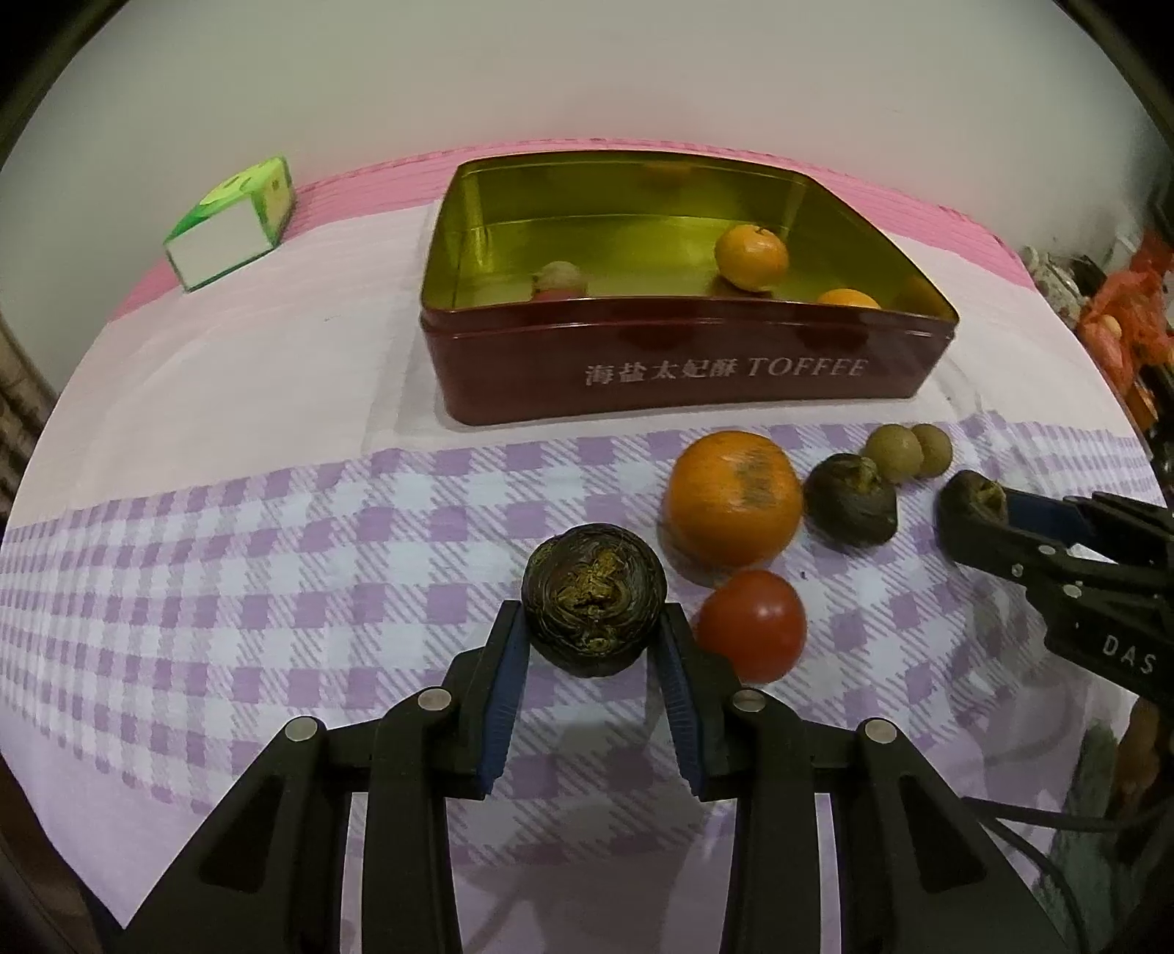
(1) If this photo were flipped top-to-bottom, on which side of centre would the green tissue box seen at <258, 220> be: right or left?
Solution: left
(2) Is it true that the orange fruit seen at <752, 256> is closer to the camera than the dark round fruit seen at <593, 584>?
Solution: no
